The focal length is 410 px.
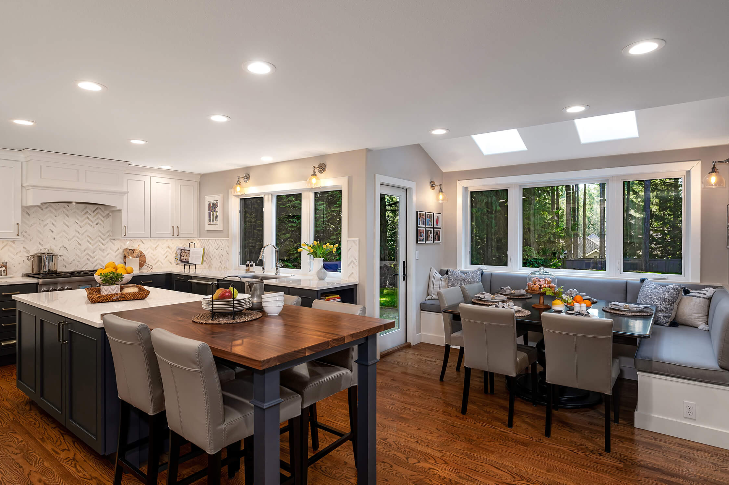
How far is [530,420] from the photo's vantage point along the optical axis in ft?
10.4

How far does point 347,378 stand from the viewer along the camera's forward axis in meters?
2.38

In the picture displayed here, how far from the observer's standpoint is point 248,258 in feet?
19.8

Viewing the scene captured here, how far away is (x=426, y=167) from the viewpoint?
18.3 ft

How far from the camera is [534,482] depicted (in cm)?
235

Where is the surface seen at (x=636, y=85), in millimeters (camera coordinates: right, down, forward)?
(1717, -991, 2571)

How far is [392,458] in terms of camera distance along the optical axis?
8.58 feet

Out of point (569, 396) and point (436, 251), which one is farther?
point (436, 251)

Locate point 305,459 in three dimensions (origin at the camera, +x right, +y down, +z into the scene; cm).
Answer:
(-29, 109, 209)

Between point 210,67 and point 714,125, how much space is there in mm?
4457

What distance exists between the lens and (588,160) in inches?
191

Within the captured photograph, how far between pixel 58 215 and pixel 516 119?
552 cm

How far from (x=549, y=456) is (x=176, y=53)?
127 inches

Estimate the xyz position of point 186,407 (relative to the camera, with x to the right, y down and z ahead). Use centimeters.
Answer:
(-76, 70, 178)

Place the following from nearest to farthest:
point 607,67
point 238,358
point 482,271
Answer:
point 238,358 < point 607,67 < point 482,271

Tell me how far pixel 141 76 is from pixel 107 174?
338cm

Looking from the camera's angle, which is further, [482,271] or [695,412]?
[482,271]

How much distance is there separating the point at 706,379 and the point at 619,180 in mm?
2627

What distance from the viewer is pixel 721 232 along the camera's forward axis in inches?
161

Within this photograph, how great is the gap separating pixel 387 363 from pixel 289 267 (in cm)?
184

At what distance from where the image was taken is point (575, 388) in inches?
127

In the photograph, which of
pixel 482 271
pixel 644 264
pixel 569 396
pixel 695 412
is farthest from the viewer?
pixel 482 271

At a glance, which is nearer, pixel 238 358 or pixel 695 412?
pixel 238 358
